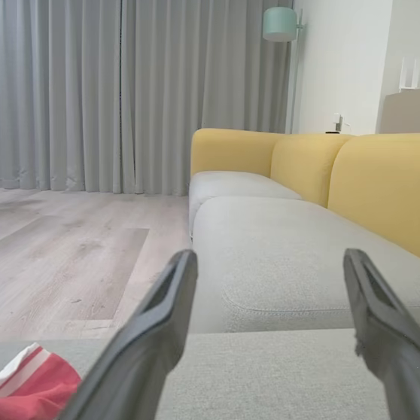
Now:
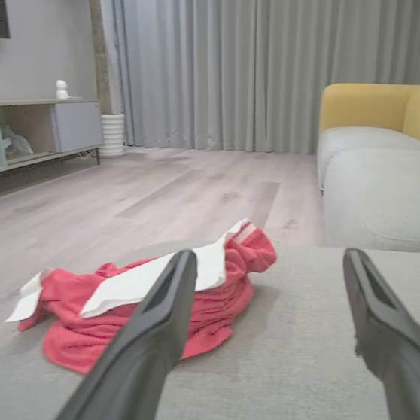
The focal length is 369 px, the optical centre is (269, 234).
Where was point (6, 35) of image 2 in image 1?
out of view
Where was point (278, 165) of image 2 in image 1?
[148, 209]
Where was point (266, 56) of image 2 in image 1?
[132, 95]
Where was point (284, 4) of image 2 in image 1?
[150, 46]
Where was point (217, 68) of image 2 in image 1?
[76, 105]
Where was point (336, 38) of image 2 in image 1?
[203, 84]
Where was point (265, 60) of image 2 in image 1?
[131, 100]
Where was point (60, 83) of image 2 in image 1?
out of view
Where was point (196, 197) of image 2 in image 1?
[46, 250]
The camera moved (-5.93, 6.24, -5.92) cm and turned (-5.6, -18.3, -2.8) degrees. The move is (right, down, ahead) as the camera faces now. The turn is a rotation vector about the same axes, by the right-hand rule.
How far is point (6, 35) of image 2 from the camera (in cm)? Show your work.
Same point in image 1: out of view, so can't triangulate
Estimated depth ≈ 216.9 cm
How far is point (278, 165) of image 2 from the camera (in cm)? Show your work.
Same point in image 1: (148, 209)
Lens distortion: small
Without the rotation = (148, 209) rotated by (5.6, 18.3, 2.8) degrees = (271, 171)
Disparity in x = 271 − 278 = -7 px, too small to triangulate
Estimated depth ≈ 307.6 cm
